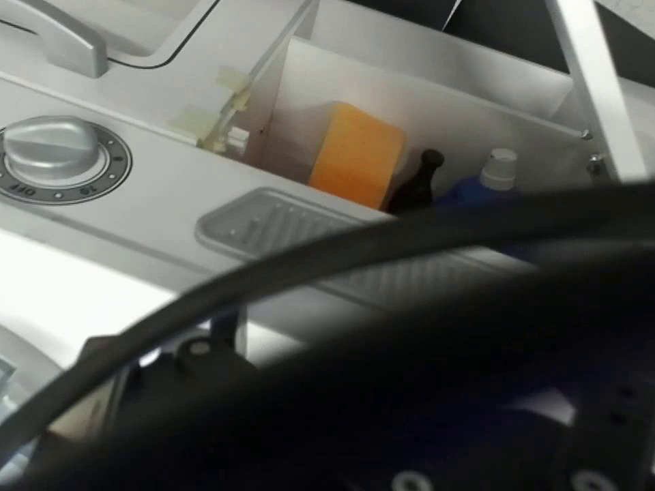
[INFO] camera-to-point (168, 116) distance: 23.9 cm
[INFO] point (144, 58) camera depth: 27.1 cm
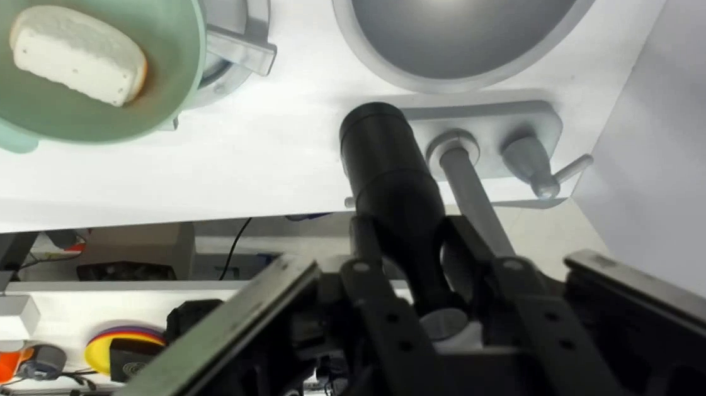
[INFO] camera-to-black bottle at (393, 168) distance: 17.6 cm
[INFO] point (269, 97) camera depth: 30.9 cm
